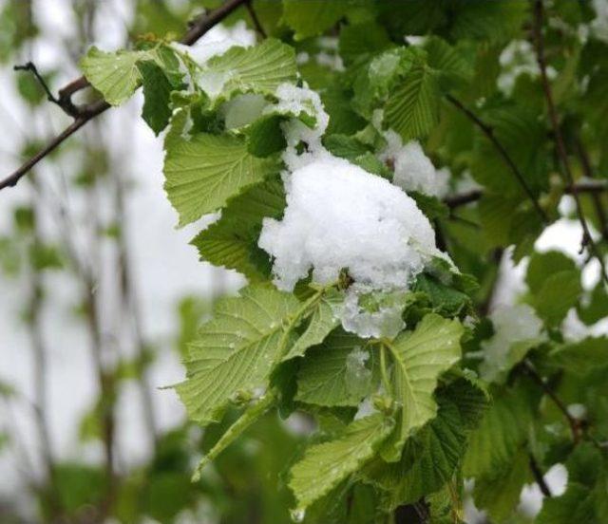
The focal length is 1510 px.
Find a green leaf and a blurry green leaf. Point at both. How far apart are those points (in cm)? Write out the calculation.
Green leaf: pixel (420, 374), depth ≈ 62.5 cm
Blurry green leaf: pixel (337, 458), depth ≈ 62.3 cm
Difference across the image ≈ 4.9 cm
Depth difference = 62.5 - 62.3 = 0.2 cm
Straight-line distance = √(difference across the image² + depth difference²) = √(4.9² + 0.2²) = 4.9 cm
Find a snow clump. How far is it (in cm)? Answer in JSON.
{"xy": [348, 229], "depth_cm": 68.7}
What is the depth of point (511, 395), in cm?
96.1
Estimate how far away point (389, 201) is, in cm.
70.8
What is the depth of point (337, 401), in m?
0.656
